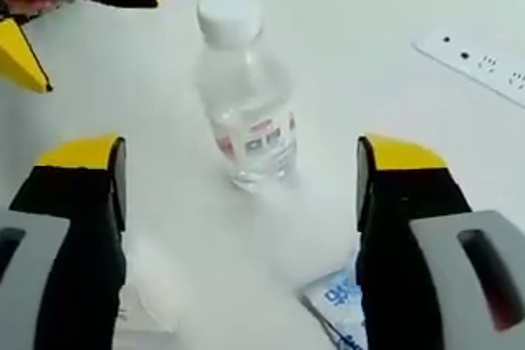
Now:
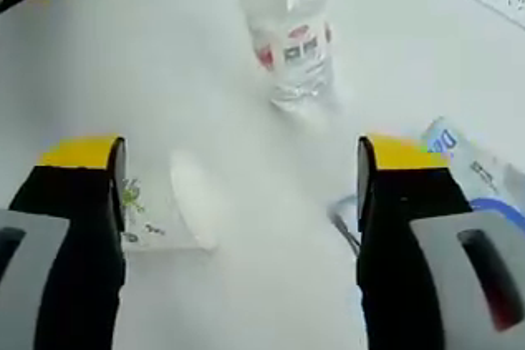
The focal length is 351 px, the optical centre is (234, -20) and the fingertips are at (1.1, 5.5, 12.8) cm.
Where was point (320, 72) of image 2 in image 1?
[284, 157]
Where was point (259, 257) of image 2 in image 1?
[224, 338]
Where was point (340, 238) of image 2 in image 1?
[308, 317]
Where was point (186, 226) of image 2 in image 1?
[146, 309]
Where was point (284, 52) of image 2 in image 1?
[245, 144]
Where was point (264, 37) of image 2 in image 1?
[224, 130]
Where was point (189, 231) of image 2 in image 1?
[150, 314]
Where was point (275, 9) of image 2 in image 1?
[237, 103]
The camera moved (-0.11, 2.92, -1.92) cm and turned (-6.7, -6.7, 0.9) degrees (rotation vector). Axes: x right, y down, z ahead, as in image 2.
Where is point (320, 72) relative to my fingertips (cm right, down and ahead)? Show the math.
Match in image 1: (284, 157)
Lens distortion: too large to triangulate
Depth ≈ 24.6 cm
Right of the camera ≈ 6.3 cm
Down from the camera ≈ 6.7 cm
Offset = (right, down, depth) − fingertips = (6.3, 6.7, 24.6) − (1.1, 5.5, 12.8) = (5.2, 1.2, 11.8) cm
If I closed now, would that point be between the fingertips? no
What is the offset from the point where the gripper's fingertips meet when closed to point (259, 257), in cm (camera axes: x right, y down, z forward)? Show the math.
Match in image 1: (224, 338)
Lens distortion: too large to triangulate
Depth ≈ 18.4 cm
Right of the camera ≈ 1.7 cm
Down from the camera ≈ 19.0 cm
Offset = (right, down, depth) − fingertips = (1.7, 19.0, 18.4) − (1.1, 5.5, 12.8) = (0.6, 13.5, 5.6) cm
If I closed now, would that point be between the fingertips? no
